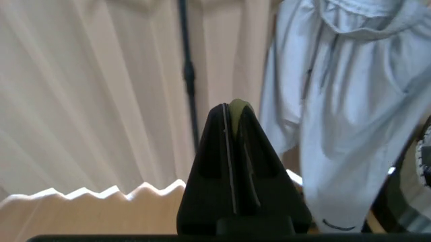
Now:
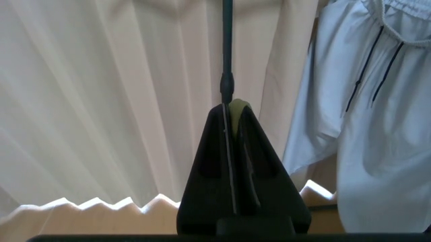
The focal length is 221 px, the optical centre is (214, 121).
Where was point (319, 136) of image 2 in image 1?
[286, 124]
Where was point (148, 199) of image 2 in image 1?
[133, 187]
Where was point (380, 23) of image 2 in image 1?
[320, 16]
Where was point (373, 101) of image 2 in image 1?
[321, 87]
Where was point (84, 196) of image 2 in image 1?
[71, 186]
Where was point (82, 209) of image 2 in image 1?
[70, 199]
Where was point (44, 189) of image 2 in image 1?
[32, 179]
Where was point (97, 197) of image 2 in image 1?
[84, 187]
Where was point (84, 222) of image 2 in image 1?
[72, 211]
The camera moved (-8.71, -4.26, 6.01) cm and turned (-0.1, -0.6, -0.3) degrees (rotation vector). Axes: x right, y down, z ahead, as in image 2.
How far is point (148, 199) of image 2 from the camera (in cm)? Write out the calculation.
Match in image 1: (133, 187)
Lens distortion: small
Corrected for the turn = (133, 187) rotated by (0.1, 0.6, 0.3) degrees = (135, 186)
Disparity in x = 135 - 148 = -13 px
Pixels from centre = 135 - 214 = -79 px
Depth = (focal length × move right - pixels from centre × move ahead) / disparity = (221 × (-8.71) - (-79) × 6.01) / (-13) = (-1924.91 - (-474.79)) / (-13) = -1450.12 / (-13) = 111.5 cm
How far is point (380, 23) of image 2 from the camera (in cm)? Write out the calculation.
Match in image 1: (320, 16)
Lens distortion: small
Corrected for the turn = (320, 16) rotated by (0.1, 0.6, 0.3) degrees = (324, 16)
Disparity in x = 324 - 380 = -56 px
Pixels from centre = 324 - 214 = 110 px
Depth = (focal length × move right - pixels from centre × move ahead) / disparity = (221 × (-8.71) - 110 × 6.01) / (-56) = (-1924.91 - 661.1) / (-56) = -2586.01 / (-56) = 46.2 cm
